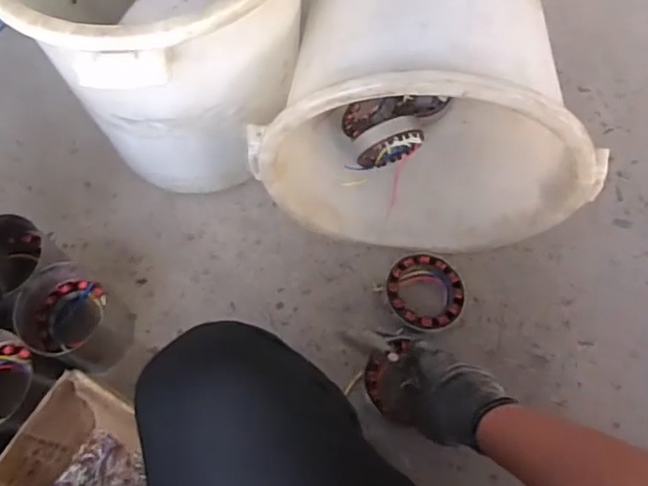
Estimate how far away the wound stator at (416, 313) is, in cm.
92.1
